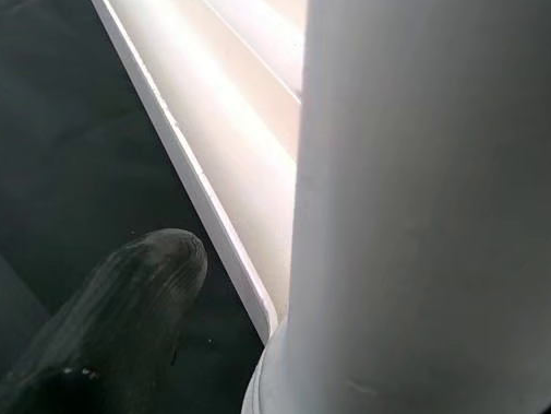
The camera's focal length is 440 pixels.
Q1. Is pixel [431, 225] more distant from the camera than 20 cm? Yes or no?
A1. no

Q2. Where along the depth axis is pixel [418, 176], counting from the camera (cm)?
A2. 5.2 cm

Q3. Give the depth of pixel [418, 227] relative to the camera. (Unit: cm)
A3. 6.8 cm

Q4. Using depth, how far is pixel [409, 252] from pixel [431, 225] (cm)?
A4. 0.6 cm

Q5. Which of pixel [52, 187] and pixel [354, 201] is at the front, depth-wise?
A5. pixel [354, 201]

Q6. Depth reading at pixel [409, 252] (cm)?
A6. 7.3 cm

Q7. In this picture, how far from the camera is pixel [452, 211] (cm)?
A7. 6.9 cm

